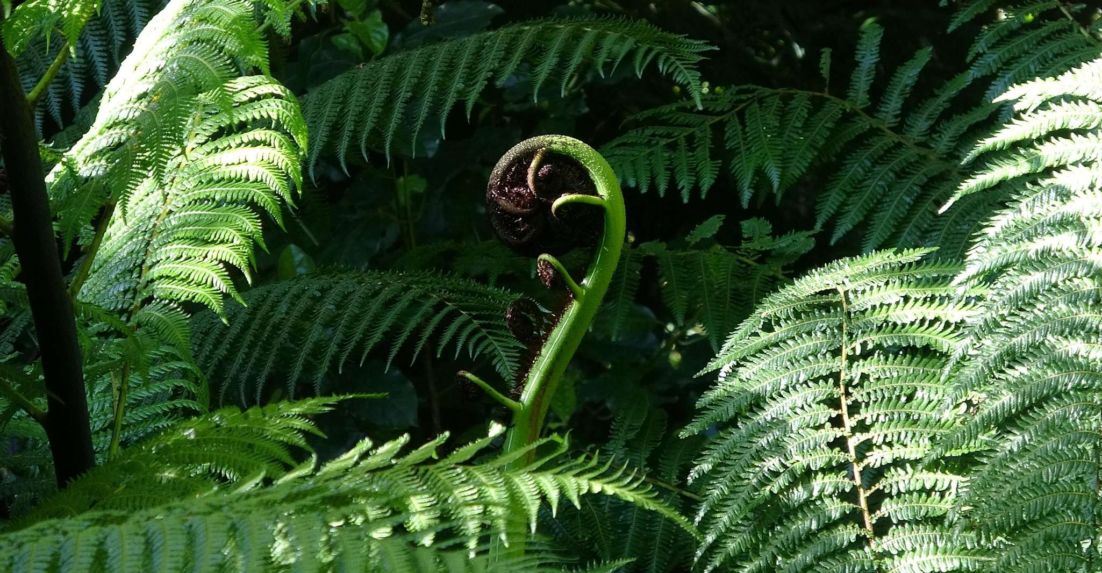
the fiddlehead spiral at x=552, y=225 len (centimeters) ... 32.2
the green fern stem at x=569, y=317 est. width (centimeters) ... 2.1
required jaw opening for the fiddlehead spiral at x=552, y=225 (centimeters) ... 9.3
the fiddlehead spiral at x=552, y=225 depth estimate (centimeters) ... 115.1
